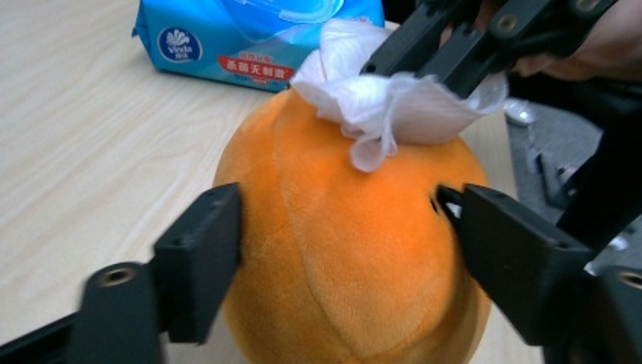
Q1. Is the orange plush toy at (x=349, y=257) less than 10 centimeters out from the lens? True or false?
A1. true

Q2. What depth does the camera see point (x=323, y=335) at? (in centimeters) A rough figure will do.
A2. about 7 centimeters

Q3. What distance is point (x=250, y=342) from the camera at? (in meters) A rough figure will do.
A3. about 0.08 meters

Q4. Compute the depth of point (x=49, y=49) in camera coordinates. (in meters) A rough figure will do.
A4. about 0.29 meters

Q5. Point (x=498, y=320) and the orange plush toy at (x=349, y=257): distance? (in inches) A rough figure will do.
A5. about 6 inches

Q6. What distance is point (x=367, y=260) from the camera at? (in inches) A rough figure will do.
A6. about 3 inches

